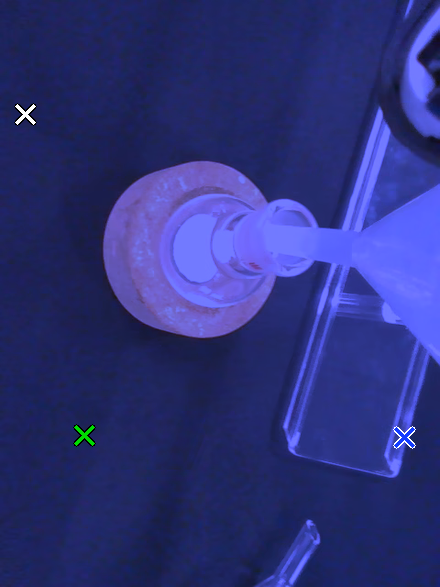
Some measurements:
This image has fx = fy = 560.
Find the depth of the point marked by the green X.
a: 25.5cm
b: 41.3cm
a
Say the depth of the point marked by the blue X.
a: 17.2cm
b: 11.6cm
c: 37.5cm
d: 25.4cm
c
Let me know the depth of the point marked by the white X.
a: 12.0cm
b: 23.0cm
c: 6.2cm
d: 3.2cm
b
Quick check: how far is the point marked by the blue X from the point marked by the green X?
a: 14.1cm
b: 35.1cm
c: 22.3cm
c
